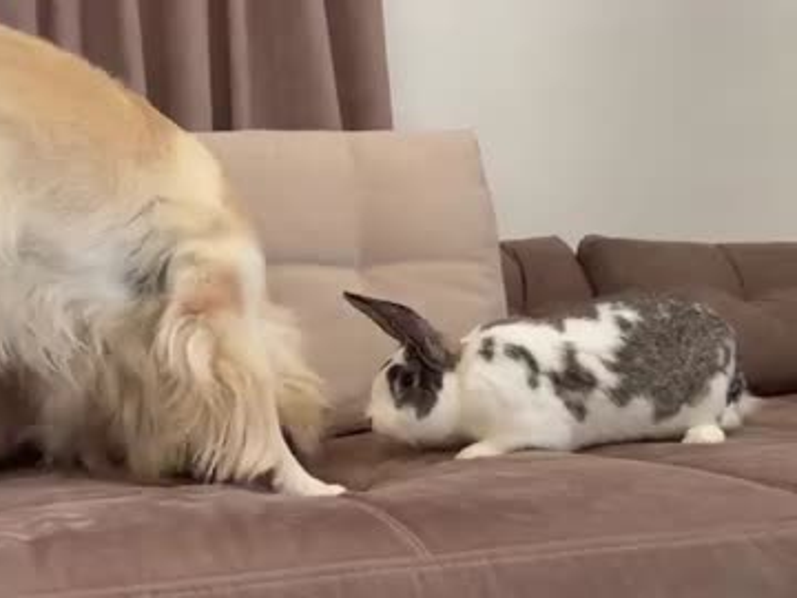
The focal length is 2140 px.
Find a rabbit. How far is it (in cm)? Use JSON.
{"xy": [561, 377], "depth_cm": 227.5}
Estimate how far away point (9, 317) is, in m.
2.134
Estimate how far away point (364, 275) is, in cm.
255.5
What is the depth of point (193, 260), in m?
2.157
